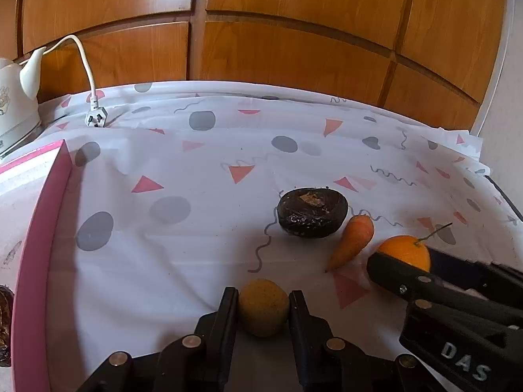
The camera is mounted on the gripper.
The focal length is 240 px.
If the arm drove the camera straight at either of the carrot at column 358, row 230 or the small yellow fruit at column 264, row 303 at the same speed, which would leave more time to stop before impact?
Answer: the carrot
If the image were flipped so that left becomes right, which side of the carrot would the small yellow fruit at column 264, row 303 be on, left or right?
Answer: right
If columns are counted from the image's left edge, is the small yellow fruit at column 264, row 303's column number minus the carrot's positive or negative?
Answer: negative
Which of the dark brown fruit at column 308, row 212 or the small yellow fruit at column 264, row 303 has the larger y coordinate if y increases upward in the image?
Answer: the dark brown fruit
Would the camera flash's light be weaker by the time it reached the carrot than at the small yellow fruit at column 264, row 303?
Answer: yes
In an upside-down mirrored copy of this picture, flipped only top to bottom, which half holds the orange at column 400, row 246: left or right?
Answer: right
